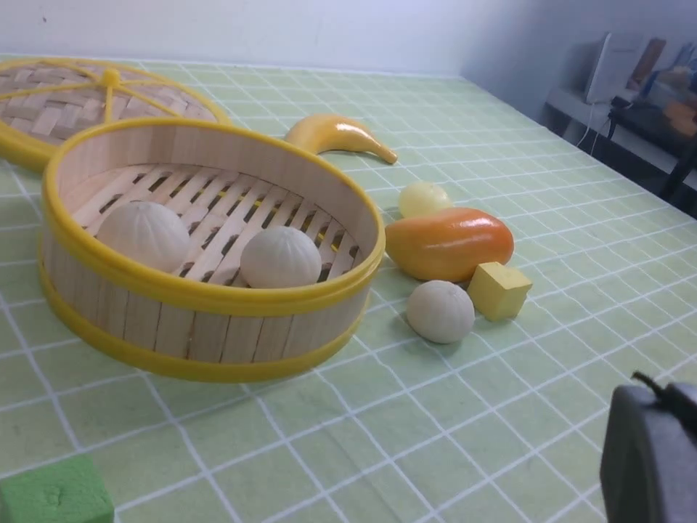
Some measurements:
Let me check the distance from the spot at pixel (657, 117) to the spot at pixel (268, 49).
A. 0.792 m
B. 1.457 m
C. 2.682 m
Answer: A. 0.792 m
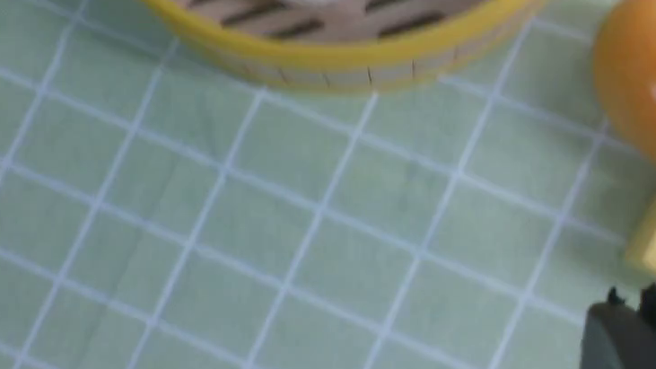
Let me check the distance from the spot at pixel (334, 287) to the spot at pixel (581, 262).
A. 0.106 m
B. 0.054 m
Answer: A. 0.106 m
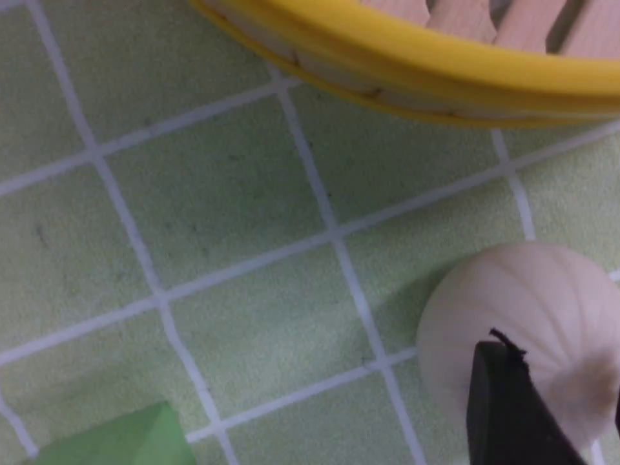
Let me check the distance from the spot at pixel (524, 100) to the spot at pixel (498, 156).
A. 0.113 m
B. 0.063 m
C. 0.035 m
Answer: B. 0.063 m
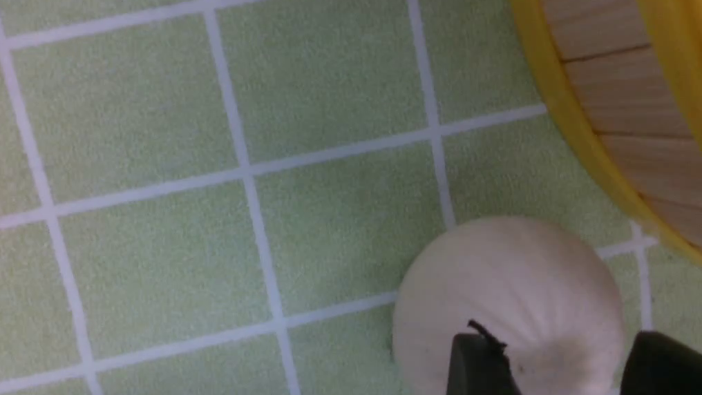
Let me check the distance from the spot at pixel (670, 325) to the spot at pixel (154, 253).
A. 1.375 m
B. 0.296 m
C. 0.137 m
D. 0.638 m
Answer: C. 0.137 m
